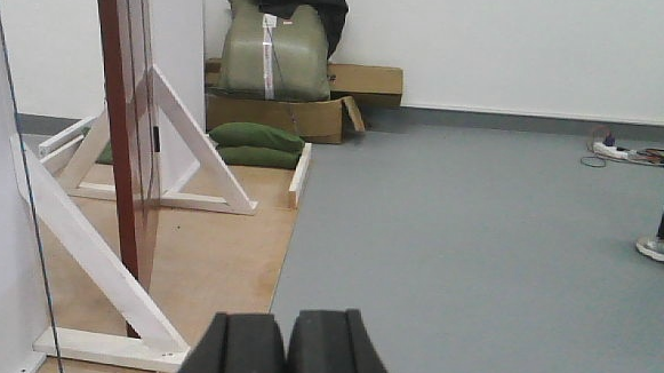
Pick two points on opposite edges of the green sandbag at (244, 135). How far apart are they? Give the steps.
Actual size ≈ 44.7 cm
Endpoints: (210, 132), (302, 140)
Size in pixels = √((302 − 210)² + (140 − 132)²) = 92 px
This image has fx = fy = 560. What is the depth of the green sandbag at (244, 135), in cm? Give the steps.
Depth = focal length × actual size / size in pixels = 560 × 44.7 / 92 = 272.1 cm
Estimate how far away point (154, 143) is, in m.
2.124
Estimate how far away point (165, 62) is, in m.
2.208
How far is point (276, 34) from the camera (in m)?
3.087
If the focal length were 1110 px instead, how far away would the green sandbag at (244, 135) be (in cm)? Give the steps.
Depth = focal length × actual size / size in pixels = 1110 × 44.7 / 92 = 539.3 cm
